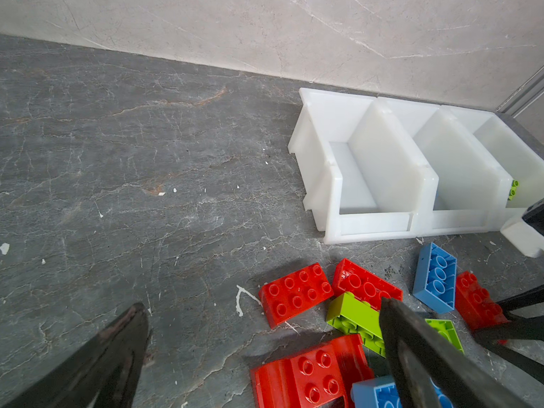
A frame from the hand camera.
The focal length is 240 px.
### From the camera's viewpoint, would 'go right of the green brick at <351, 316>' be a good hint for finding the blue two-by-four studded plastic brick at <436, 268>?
yes

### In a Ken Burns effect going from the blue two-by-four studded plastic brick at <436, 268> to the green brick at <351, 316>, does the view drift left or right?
left

